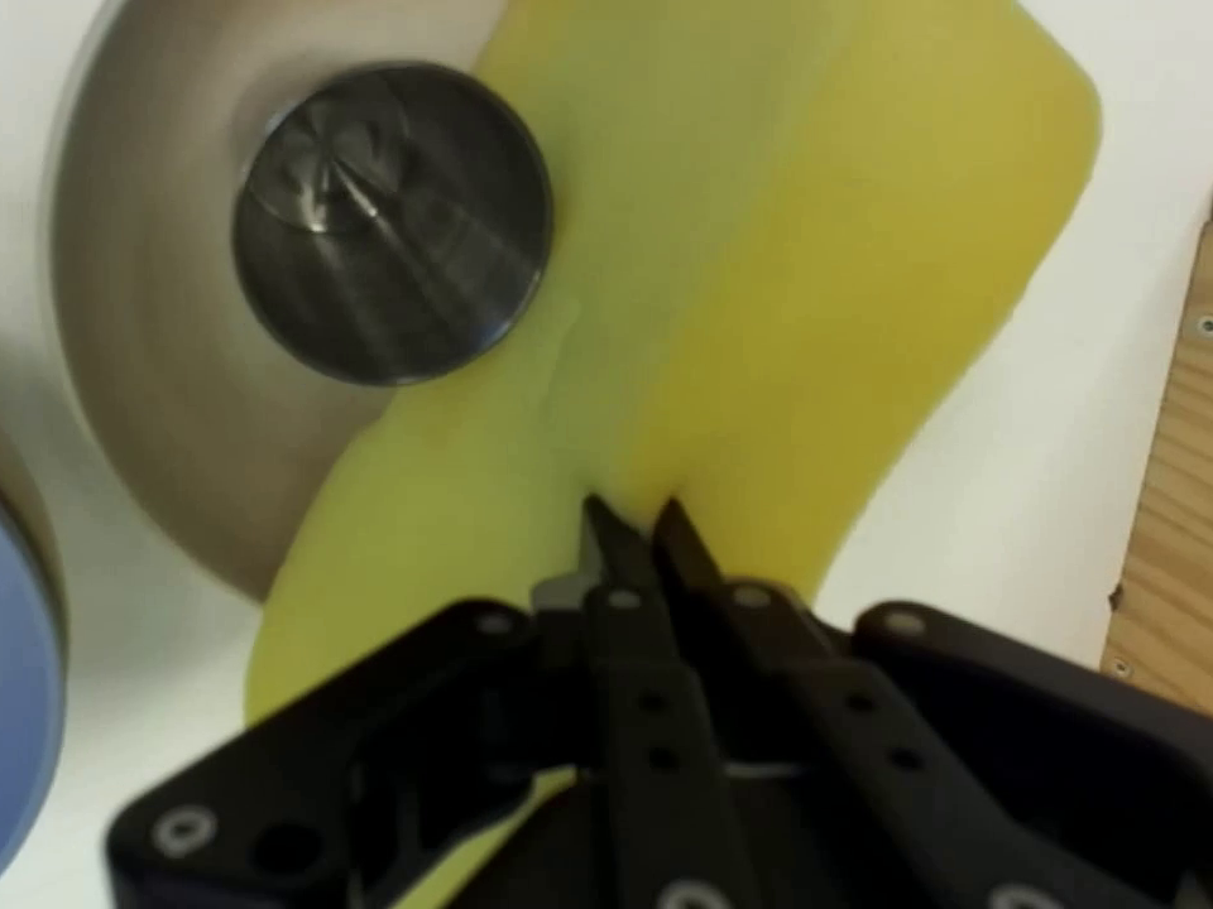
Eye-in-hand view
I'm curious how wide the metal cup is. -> Approx. 6.1 cm
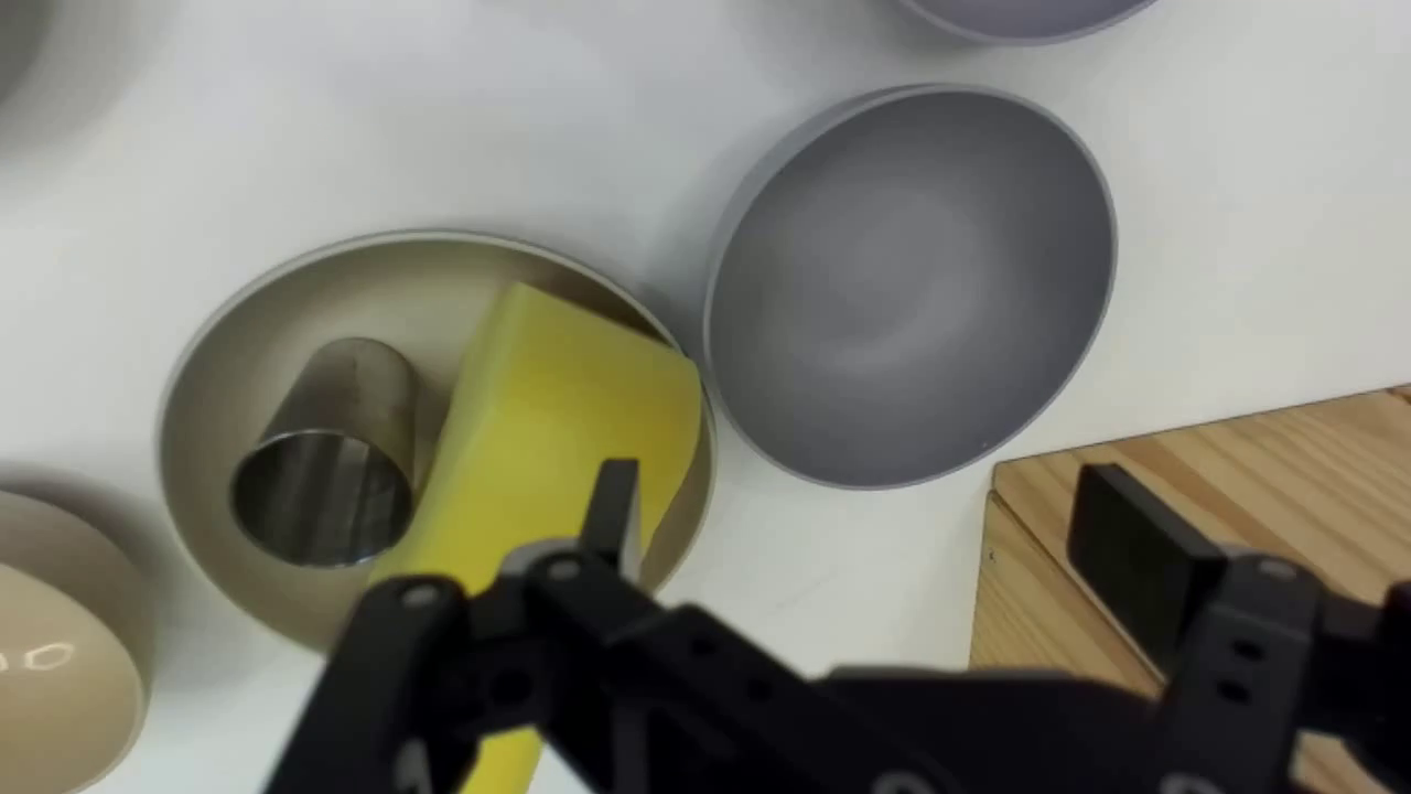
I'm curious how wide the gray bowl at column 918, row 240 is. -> Approx. 16.1 cm
